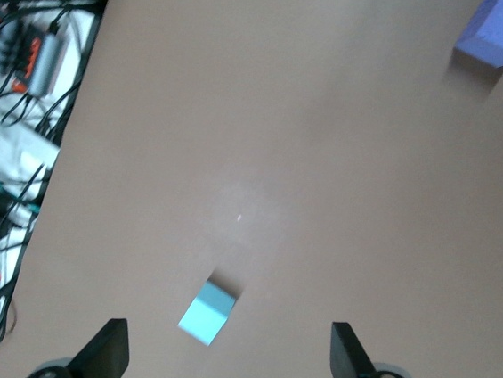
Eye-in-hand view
In the plane normal to the approach direction, the tool must move to align with the purple-blue block at [497, 36] by eleven inches to the right and nine inches up.
To be level with the purple-blue block at [497, 36], the gripper must still advance nine inches.
Counting only the direction the gripper points, the blue block at [208, 312] is ahead of the jaw tips by fourteen inches.
The left/right gap between the gripper fingers and the blue block at [208, 312] measures two inches to the left.
